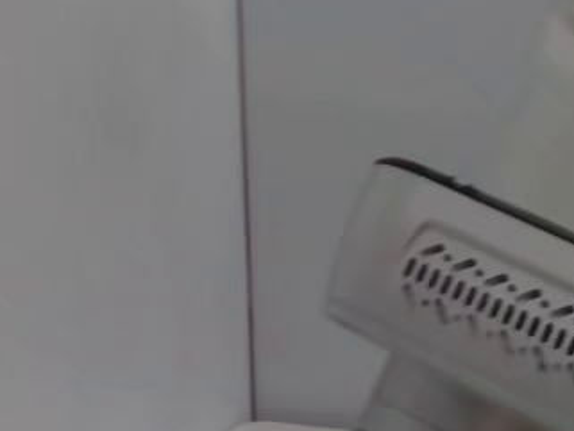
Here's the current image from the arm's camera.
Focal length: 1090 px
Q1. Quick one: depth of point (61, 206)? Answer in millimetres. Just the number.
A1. 746

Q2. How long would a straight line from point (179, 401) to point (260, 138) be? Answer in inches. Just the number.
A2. 9.8

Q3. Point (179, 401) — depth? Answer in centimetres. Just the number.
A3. 89.2

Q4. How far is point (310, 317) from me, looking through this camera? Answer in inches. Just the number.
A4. 39.1

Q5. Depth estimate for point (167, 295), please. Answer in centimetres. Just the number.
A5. 87.3

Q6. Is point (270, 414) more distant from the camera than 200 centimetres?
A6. no

